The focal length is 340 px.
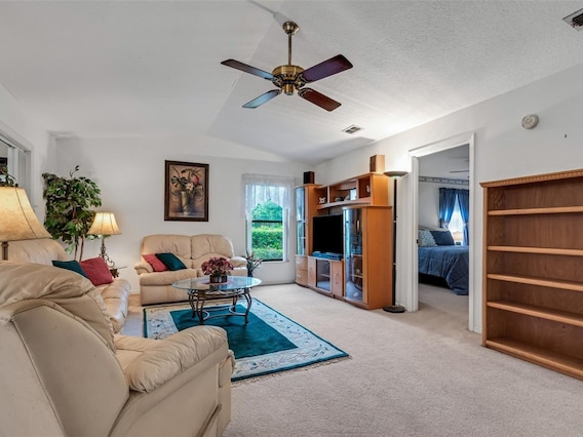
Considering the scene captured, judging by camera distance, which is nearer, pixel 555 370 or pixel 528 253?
pixel 555 370

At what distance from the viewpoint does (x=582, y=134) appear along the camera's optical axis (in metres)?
2.70

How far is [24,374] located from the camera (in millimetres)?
922

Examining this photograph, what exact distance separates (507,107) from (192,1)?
2985 mm

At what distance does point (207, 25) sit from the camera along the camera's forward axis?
8.99ft

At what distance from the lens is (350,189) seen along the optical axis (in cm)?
588

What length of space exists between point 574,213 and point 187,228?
5.41m

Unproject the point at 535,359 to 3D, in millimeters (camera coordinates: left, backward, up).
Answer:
(-1990, -2705, -1151)

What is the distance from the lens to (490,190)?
10.3ft

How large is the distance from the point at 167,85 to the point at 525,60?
350 centimetres

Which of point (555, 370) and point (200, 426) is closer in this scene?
point (200, 426)

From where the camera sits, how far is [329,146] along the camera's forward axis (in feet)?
18.9

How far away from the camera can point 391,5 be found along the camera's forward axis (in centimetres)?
241

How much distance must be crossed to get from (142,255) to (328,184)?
135 inches

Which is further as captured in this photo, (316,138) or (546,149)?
(316,138)

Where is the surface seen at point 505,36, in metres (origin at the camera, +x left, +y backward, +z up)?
(-1.64, -2.54, 1.39)

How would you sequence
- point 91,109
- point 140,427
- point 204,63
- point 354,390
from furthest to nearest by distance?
point 91,109
point 204,63
point 354,390
point 140,427

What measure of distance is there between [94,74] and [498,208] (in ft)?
13.4

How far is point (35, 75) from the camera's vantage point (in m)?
3.20

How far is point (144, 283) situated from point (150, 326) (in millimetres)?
1148

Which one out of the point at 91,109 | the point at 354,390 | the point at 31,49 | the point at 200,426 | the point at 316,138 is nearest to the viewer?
the point at 200,426

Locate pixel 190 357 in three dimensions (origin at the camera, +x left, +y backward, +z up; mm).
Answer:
(421, -1437, -582)

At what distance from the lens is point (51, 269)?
1032 millimetres
